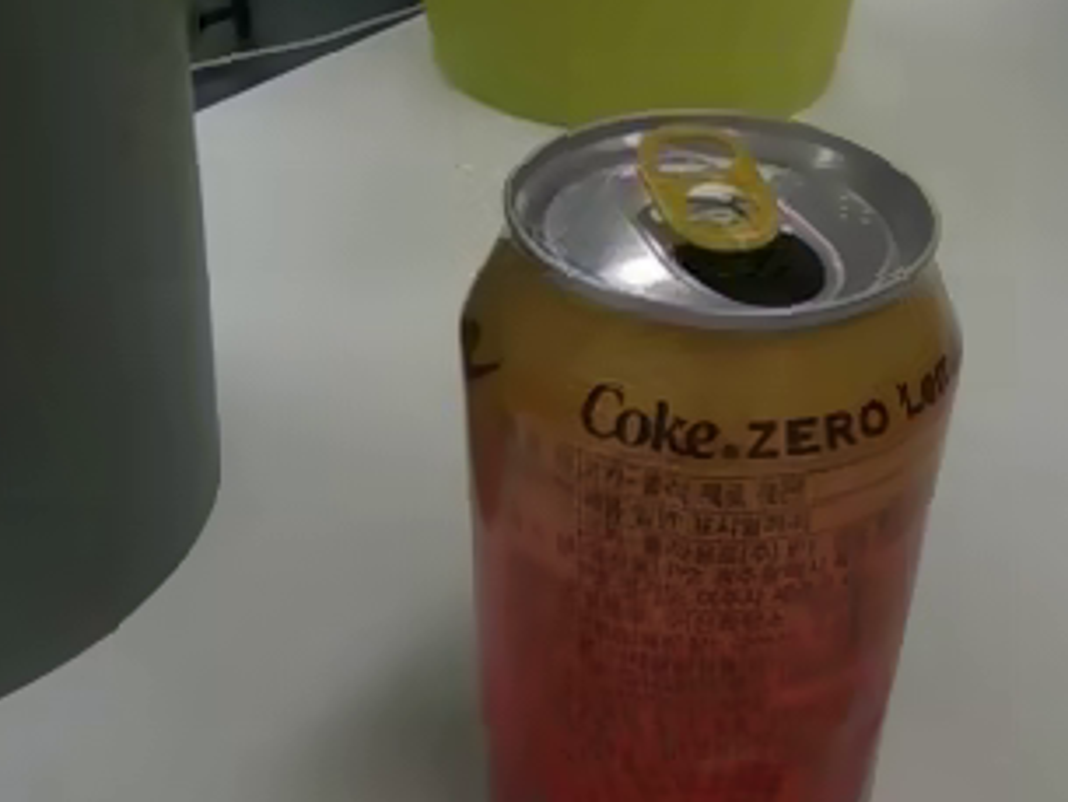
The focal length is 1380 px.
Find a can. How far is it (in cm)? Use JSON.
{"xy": [705, 534], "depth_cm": 16.8}
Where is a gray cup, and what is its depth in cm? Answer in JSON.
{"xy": [36, 47], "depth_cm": 21.2}
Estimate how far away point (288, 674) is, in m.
0.280
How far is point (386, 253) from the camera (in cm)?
41.2
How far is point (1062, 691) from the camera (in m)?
0.291
